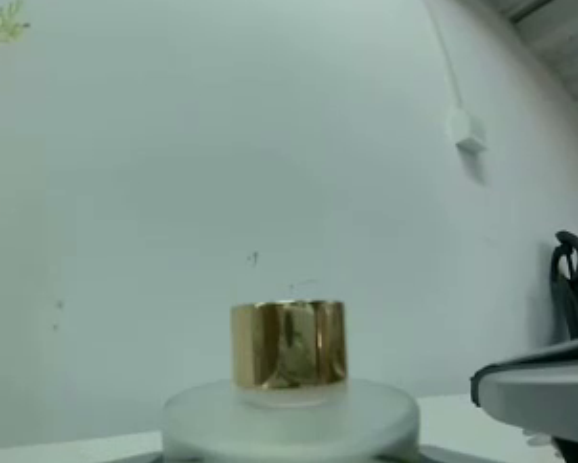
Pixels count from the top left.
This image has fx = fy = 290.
What's the straight distance from the gold cap at (291, 345) over to the spot at pixel (133, 81), in cm? Answer in JSON.
=> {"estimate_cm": 49.0}
Which is the more faraway one, the gold cap at (291, 345) or the spot at pixel (368, 228)? Answer in JSON.
=> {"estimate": "spot at pixel (368, 228)"}
What is the Euclidean distance between the spot at pixel (531, 261) and the spot at pixel (433, 263), in cm? Answer in JSON.
=> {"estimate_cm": 47.5}
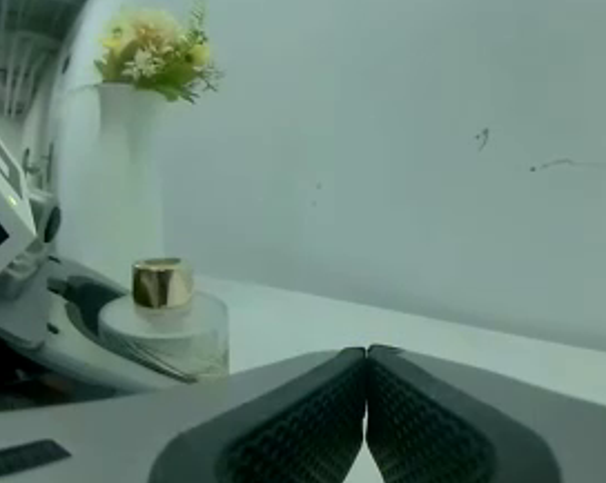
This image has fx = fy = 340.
What's the straight distance from the spot at pixel (526, 34) over to the bottle at (159, 297), in cm? Answer in JSON.
=> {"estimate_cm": 42.5}
Which is the more faraway one, the spot at pixel (526, 34) or the bottle at (159, 297)? Answer in JSON.
=> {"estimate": "spot at pixel (526, 34)"}
What is the Euclidean distance between the spot at pixel (587, 257) and the spot at pixel (593, 388), in cm? Answer in JSON.
=> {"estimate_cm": 13.1}
